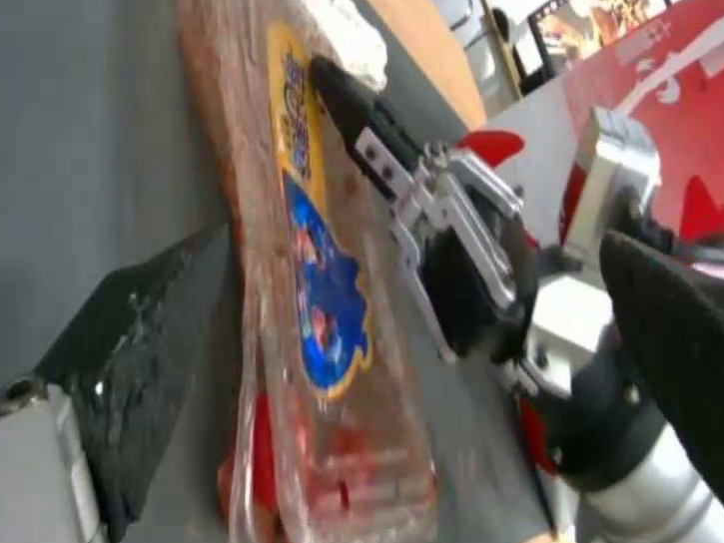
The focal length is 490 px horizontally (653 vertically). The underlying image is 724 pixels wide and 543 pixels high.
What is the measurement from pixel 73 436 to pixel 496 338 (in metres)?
0.158

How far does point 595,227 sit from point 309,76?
135 millimetres

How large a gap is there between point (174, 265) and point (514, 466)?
1.031 ft

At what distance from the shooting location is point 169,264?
103mm

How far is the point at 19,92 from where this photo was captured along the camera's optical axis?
153 millimetres

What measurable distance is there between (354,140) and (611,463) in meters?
0.154

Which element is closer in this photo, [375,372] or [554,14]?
[375,372]

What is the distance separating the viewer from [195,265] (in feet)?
0.361

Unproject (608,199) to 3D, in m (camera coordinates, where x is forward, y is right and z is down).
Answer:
(0.189, 0.098, -0.022)

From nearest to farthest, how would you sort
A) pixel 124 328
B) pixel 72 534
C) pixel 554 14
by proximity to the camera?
pixel 72 534
pixel 124 328
pixel 554 14

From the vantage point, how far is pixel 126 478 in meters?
0.085

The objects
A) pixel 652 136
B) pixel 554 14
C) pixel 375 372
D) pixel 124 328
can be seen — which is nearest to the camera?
pixel 124 328

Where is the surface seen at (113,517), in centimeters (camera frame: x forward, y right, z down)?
(8.2, -4.1, 3.0)

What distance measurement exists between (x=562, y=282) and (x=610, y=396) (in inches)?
1.65

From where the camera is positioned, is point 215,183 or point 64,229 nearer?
point 64,229

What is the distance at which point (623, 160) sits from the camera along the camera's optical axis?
18.2cm

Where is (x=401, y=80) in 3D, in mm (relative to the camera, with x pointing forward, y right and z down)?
(505, 43, -151)

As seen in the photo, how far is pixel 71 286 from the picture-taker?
148 mm

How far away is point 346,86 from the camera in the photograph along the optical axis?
219 millimetres

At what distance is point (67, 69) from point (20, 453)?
13.8 cm

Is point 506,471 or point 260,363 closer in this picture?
point 260,363

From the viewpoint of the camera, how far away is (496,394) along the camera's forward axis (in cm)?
37.8

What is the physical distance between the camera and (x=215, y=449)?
0.172 metres
